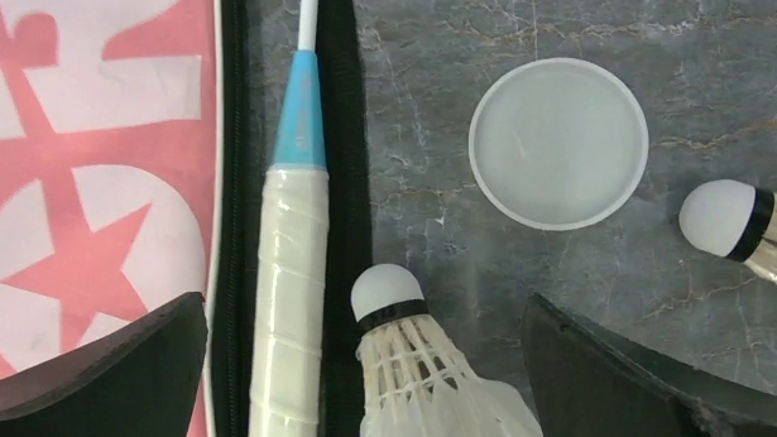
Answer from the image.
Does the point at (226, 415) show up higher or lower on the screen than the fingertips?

Lower.

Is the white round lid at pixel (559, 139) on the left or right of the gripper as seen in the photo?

Right.

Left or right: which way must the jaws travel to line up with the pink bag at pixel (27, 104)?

Left.

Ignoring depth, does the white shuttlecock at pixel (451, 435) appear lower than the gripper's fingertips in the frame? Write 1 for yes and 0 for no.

1.

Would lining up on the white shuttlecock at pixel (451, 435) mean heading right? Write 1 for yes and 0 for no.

1

